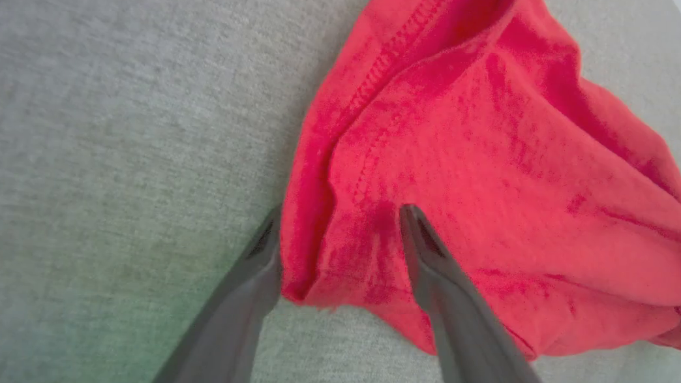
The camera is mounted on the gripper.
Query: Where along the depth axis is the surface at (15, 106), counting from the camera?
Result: About 73 millimeters from the camera.
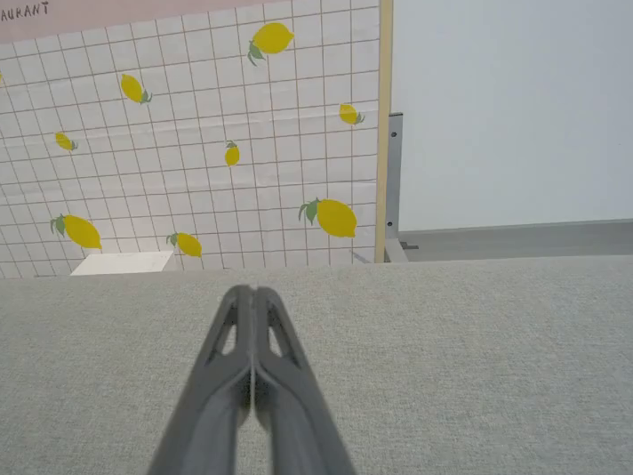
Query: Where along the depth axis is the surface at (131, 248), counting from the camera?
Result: About 914 millimeters from the camera.
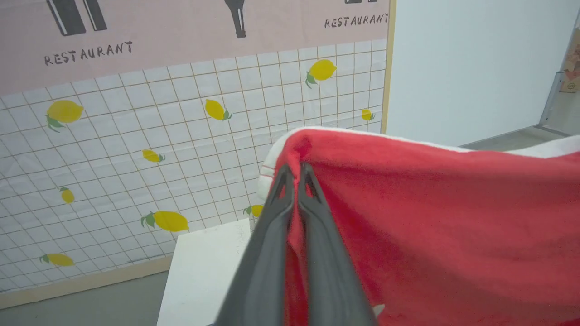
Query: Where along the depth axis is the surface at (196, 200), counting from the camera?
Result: About 604 millimeters from the camera.
